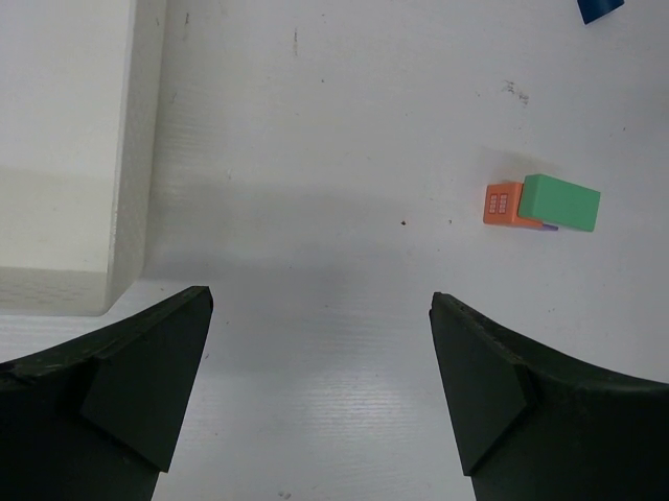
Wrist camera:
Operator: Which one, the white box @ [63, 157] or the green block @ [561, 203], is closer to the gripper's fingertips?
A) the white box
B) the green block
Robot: A
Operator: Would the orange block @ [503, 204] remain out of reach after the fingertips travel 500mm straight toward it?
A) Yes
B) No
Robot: B
